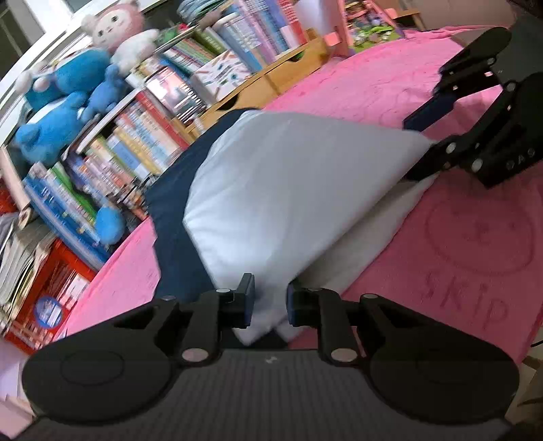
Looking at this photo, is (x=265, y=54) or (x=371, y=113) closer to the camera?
(x=371, y=113)

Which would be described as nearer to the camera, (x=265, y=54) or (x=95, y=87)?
(x=95, y=87)

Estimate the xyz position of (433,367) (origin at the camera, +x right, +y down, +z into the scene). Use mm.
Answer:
(42, 38, 46)

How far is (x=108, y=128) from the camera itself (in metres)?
0.46

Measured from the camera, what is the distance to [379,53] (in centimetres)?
43.9

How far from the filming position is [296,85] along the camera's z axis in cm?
57.7

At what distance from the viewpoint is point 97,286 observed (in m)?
0.42

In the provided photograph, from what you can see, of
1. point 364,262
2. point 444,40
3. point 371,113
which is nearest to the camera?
point 364,262

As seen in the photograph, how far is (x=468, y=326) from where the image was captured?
3.38 inches

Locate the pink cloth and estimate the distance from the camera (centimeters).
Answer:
[475, 237], 11.2 centimeters

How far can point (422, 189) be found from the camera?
153mm

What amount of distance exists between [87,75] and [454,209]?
659mm

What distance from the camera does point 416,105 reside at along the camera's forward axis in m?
0.24

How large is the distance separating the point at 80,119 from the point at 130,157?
6.30 inches

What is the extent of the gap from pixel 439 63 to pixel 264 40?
0.46 m

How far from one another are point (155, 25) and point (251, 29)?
30.8 cm

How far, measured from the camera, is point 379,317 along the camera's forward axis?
0.246ft

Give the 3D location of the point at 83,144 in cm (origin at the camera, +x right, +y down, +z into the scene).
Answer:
(-40.1, -16.2, 41.8)
